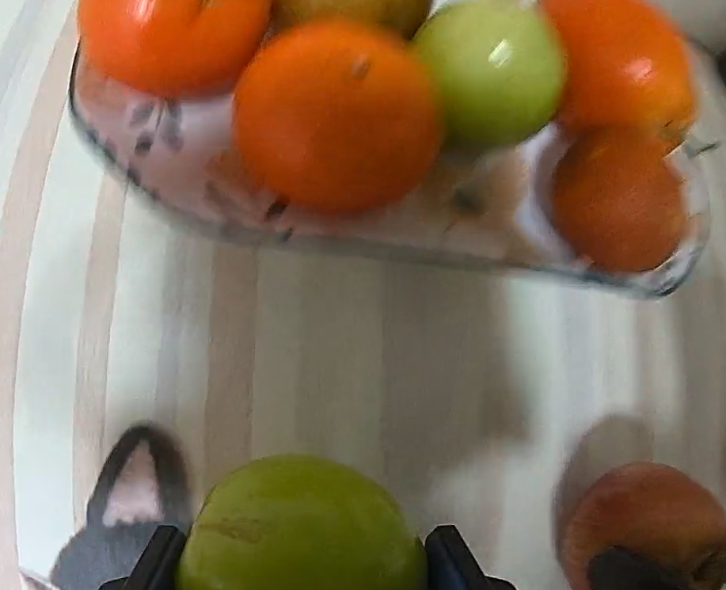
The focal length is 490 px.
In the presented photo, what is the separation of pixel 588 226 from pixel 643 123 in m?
0.055

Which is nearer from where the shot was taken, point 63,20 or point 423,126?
point 423,126

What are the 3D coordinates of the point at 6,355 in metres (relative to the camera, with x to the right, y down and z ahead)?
(-0.117, 0.014, 0.129)

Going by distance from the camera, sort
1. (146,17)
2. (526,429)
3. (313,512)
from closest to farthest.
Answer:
(313,512) < (146,17) < (526,429)

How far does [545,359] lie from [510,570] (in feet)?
0.274

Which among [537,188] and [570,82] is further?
[537,188]

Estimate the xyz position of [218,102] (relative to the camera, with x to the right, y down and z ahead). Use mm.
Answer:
(-49, -72, 162)

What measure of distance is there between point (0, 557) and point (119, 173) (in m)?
0.132

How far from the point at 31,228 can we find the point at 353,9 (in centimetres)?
13.2

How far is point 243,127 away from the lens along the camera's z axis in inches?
5.04

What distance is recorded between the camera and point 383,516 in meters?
0.096

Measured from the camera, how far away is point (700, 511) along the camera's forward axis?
0.119m

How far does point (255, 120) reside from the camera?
12.4cm

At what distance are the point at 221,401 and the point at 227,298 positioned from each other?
0.034 m

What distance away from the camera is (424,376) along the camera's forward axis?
0.545 ft

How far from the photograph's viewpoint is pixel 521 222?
184 mm

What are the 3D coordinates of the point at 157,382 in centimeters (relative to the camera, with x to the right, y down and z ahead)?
(-6.4, 2.6, 14.1)

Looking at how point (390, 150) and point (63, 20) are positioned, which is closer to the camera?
point (390, 150)

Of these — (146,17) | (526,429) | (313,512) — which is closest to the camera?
(313,512)

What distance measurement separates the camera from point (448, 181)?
179 mm

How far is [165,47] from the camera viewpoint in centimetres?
11.9

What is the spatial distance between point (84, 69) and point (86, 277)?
0.236 ft

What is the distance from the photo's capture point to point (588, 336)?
191mm
